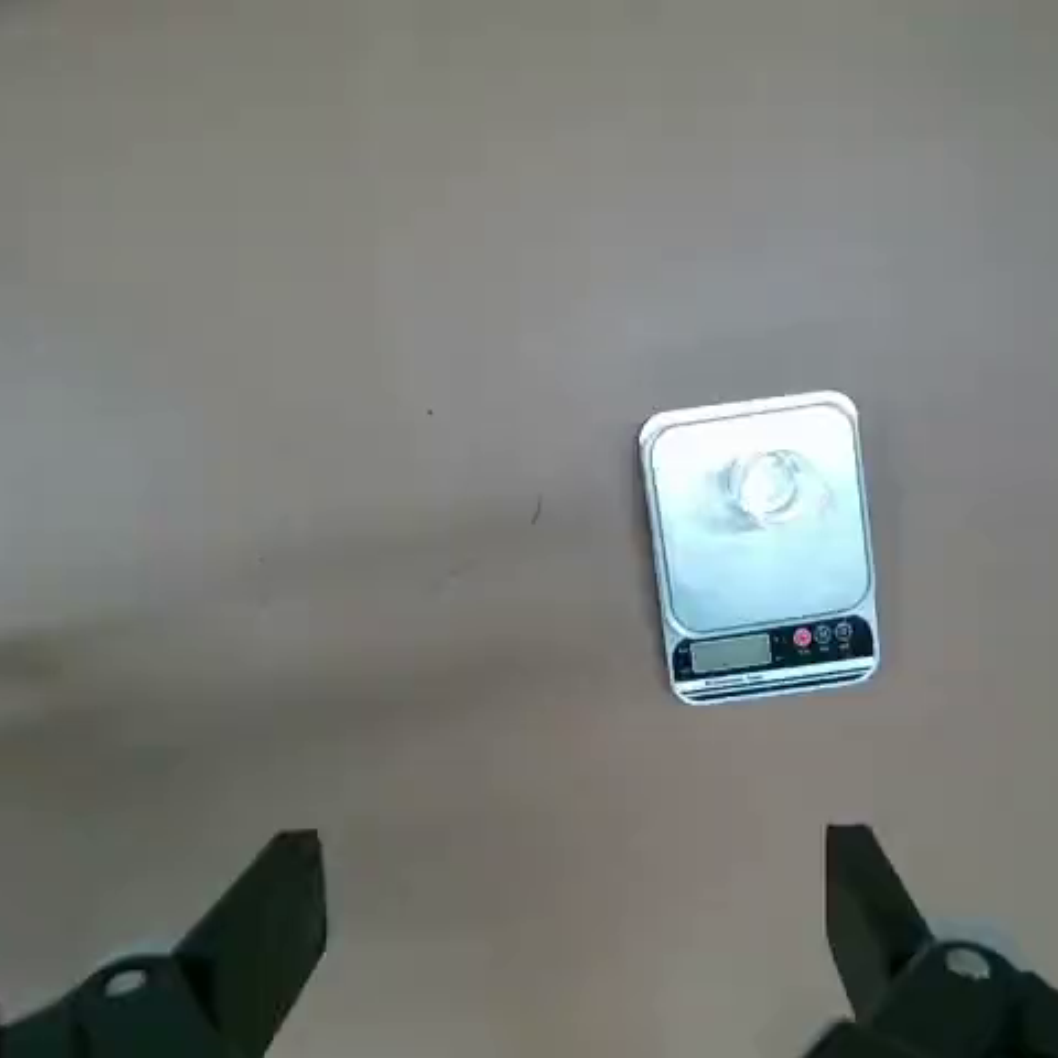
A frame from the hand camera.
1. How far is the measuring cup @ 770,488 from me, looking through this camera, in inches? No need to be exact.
22 inches.
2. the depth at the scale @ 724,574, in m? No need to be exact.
0.57 metres.
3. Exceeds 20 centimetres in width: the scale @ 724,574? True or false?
False.
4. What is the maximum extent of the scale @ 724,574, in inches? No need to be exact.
8 inches.
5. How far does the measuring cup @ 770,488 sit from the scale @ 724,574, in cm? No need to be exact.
6 centimetres.
